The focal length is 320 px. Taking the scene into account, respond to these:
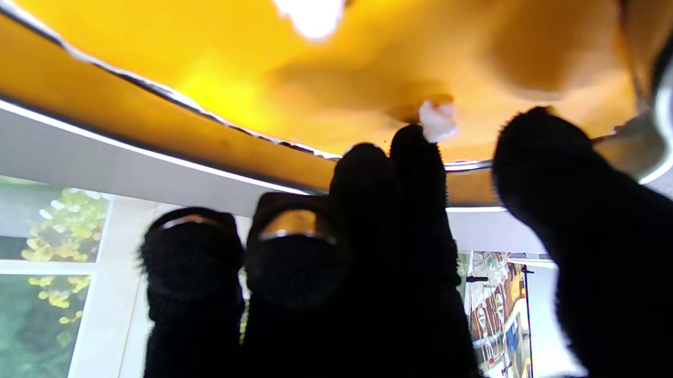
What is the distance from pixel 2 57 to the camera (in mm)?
71

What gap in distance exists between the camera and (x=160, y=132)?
0.318ft

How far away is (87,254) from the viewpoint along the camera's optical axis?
32.4 centimetres

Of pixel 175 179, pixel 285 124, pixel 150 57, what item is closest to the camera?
pixel 150 57

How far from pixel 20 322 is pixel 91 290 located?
0.187ft

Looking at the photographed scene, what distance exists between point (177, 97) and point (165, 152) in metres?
0.018

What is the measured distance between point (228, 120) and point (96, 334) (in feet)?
1.145

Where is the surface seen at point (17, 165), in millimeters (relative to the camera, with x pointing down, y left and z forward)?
(-18, 243, 236)

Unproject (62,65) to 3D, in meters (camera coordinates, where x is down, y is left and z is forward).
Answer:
(-0.032, 0.070, 0.079)

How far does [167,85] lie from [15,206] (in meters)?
0.311

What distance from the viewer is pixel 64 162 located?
228mm

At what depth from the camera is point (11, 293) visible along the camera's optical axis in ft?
0.919

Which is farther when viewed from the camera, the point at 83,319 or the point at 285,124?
the point at 83,319

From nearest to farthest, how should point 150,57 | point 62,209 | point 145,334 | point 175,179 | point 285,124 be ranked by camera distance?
point 150,57 → point 285,124 → point 175,179 → point 62,209 → point 145,334

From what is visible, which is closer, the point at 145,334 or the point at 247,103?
the point at 247,103

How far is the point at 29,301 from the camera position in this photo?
0.289m

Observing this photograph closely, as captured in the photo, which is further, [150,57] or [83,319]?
[83,319]

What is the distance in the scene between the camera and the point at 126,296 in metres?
0.348

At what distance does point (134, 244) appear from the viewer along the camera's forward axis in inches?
14.04

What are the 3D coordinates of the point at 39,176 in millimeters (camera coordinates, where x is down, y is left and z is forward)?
(-10, 258, 270)

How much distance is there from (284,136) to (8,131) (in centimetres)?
16.9

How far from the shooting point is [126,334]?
34.8 centimetres

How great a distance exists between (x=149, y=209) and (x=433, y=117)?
367 mm
